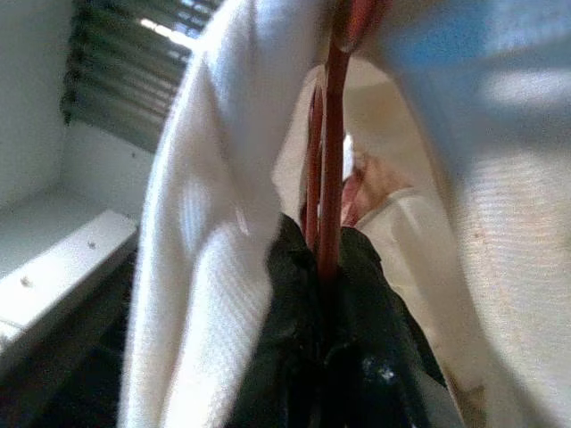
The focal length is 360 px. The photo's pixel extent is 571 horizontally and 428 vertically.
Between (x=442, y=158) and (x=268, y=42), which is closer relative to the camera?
(x=268, y=42)

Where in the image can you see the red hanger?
(332, 135)

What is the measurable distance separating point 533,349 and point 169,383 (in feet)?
0.252

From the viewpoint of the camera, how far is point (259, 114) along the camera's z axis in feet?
0.212

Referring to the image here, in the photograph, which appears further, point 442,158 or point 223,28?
point 442,158

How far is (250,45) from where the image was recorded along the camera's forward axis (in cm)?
6.2

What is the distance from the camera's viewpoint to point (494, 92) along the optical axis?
0.074 m

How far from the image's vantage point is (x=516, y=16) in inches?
2.62

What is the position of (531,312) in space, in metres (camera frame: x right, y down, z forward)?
(0.053, 0.022, 0.078)

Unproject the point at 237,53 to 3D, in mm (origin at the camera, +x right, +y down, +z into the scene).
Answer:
(-8, -26, 62)

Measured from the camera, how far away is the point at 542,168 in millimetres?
74

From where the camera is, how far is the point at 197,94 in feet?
0.204

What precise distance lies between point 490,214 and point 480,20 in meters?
0.039

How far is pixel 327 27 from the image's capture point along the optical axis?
67 mm

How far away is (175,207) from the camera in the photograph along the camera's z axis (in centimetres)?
6.3

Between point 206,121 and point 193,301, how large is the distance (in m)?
0.031

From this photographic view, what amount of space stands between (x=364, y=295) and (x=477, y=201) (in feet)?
0.118
